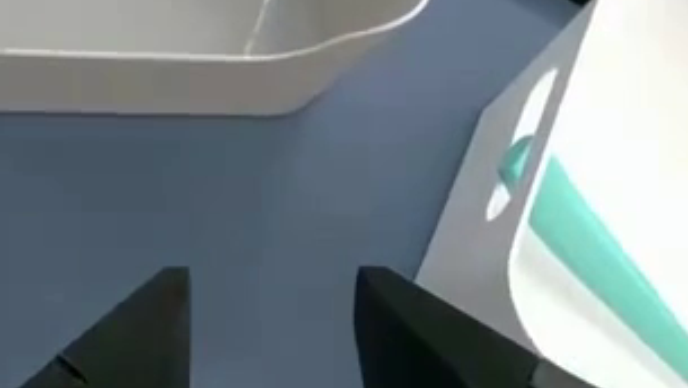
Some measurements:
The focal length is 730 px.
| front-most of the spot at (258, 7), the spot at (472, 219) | the spot at (472, 219) |
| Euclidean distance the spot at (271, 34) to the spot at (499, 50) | 10 centimetres |
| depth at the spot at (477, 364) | 8 centimetres |
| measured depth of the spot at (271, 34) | 29 centimetres |
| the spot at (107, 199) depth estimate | 25 centimetres |
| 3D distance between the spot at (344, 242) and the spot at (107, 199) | 9 centimetres |
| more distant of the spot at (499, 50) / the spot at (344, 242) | the spot at (499, 50) |
